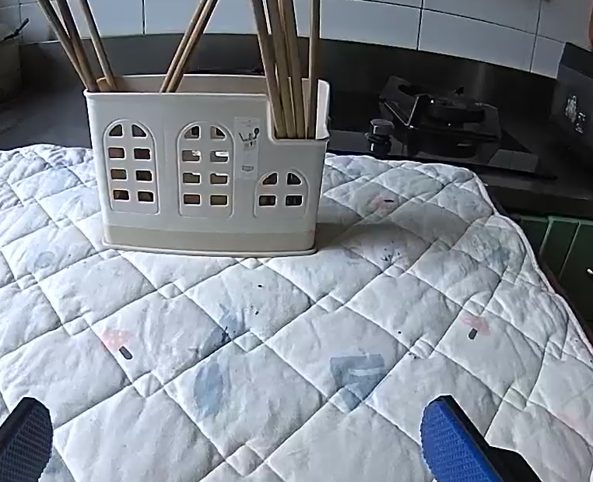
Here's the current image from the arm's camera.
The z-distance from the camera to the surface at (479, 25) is 41.8 inches.
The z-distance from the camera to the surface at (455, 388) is 11.9 inches.
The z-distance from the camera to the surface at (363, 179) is 22.9 inches.
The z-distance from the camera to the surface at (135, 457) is 9.1 inches.
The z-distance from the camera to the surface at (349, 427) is 10.5 inches.
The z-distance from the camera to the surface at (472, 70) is 43.3 inches.
